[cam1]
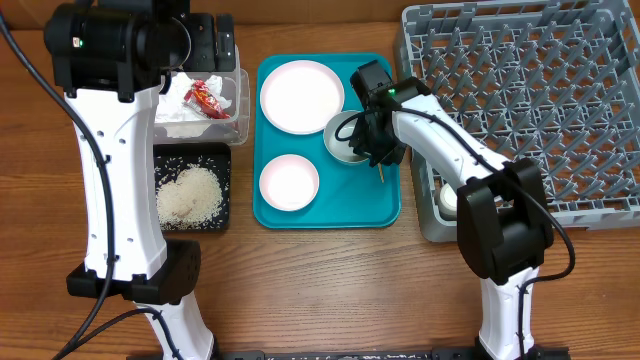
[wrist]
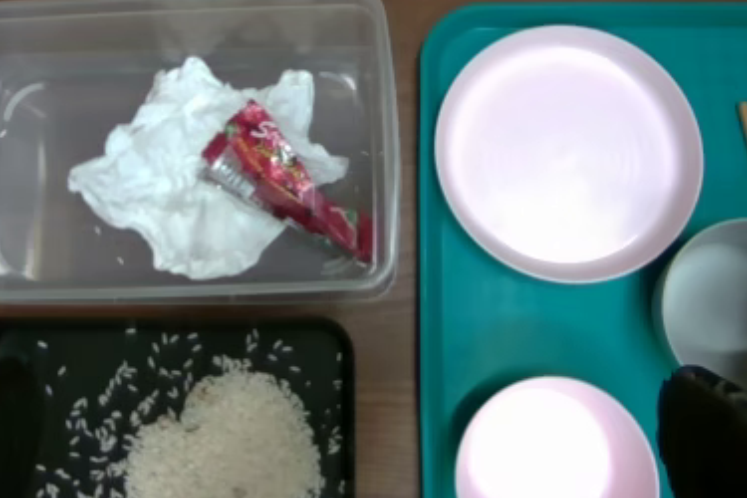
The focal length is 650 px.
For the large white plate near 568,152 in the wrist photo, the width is 188 millimetres.
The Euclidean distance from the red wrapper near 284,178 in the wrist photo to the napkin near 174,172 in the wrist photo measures 86 millimetres.
